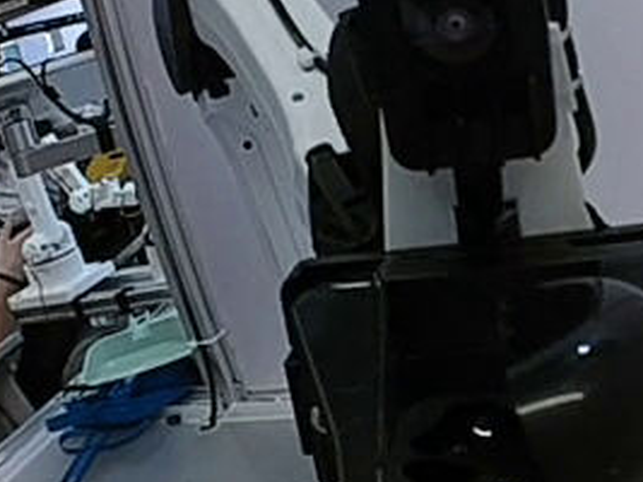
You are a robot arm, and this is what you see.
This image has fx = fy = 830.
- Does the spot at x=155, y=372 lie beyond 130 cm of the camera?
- No.
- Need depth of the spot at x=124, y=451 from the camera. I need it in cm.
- The distance from the camera to the spot at x=124, y=451 comes out to 84 cm.
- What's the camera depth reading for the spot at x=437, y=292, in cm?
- Along the camera's viewing axis, the spot at x=437, y=292 is 18 cm out.
